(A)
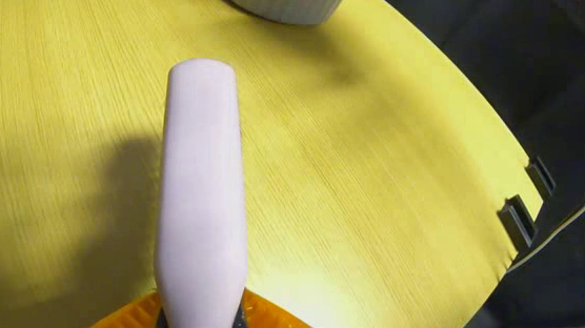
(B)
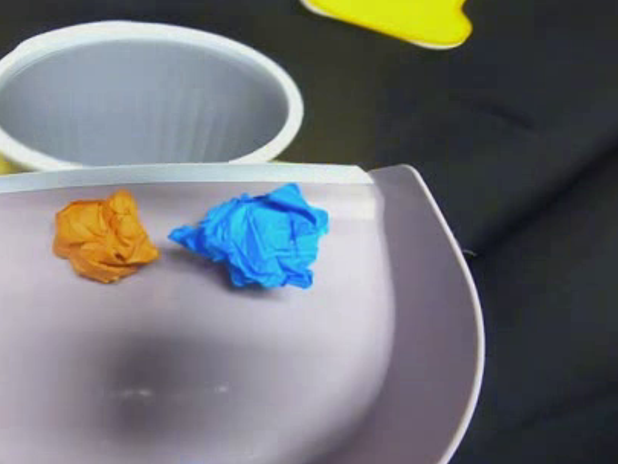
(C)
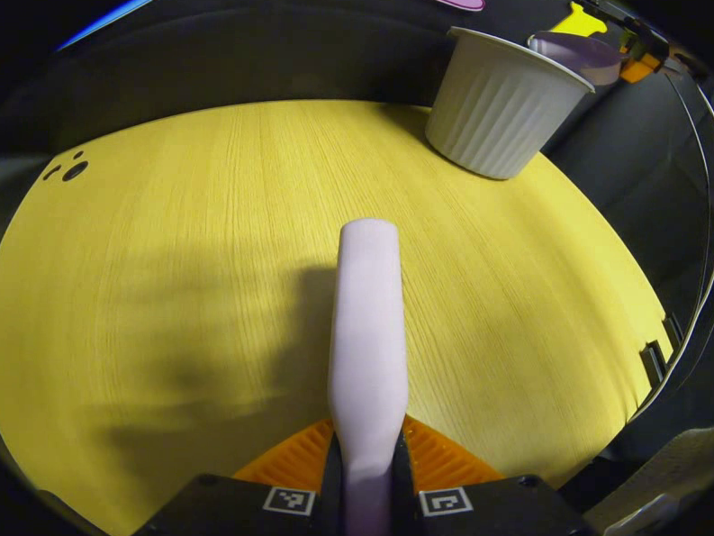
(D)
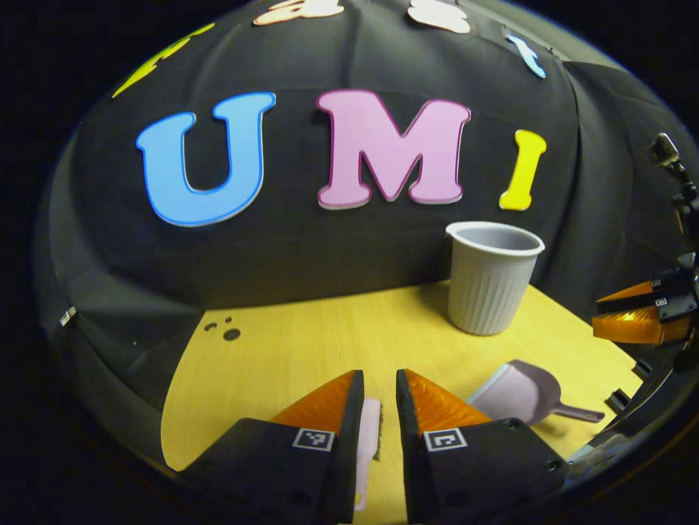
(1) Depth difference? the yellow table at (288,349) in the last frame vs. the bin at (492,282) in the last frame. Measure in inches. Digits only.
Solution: 4.0
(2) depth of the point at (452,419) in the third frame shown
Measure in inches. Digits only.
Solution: 7.9
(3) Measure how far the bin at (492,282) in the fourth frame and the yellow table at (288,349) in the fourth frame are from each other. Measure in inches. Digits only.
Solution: 19.9
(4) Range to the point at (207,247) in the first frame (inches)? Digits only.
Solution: 4.3
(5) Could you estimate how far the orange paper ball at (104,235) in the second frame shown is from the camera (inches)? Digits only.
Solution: 6.3
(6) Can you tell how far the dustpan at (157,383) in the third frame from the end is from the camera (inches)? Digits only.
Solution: 5.9
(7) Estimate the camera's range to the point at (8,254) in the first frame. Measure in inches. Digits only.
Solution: 6.6
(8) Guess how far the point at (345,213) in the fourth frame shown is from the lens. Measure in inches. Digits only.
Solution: 20.0
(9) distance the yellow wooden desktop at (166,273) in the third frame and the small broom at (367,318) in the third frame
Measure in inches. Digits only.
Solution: 8.1
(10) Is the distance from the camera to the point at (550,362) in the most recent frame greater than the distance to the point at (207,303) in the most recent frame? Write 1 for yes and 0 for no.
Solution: 0
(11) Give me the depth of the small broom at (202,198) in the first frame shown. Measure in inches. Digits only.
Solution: 4.6
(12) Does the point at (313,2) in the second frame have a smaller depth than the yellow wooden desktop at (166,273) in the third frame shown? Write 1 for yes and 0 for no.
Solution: 0
